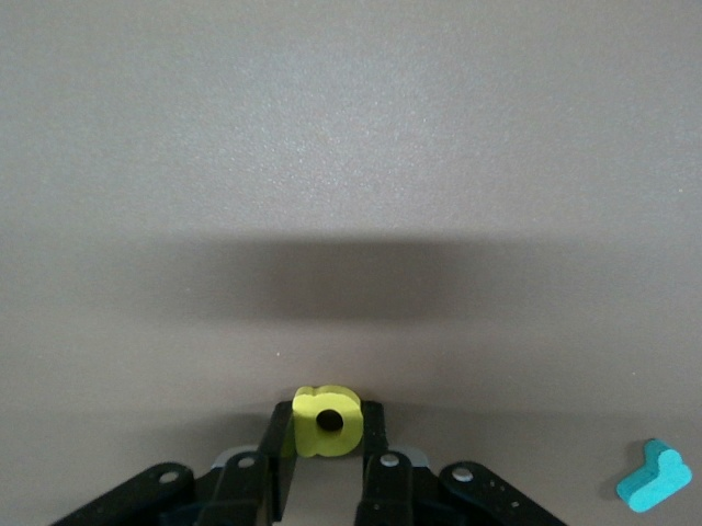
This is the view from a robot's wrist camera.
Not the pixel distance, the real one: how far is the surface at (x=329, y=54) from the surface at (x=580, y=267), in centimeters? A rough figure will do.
about 11 cm
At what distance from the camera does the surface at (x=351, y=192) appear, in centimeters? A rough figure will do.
about 15 cm
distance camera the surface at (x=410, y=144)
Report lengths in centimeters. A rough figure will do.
about 14 cm
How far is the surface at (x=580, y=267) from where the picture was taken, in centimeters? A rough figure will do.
about 15 cm
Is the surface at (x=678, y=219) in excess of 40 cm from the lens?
no
